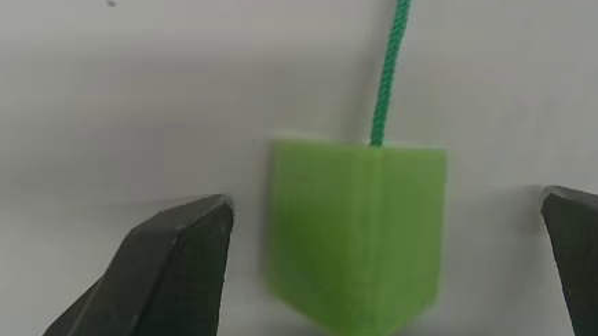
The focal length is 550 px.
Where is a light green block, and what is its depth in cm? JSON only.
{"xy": [357, 210], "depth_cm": 8.5}
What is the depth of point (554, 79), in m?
0.11
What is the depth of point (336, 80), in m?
0.11
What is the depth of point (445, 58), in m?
0.11
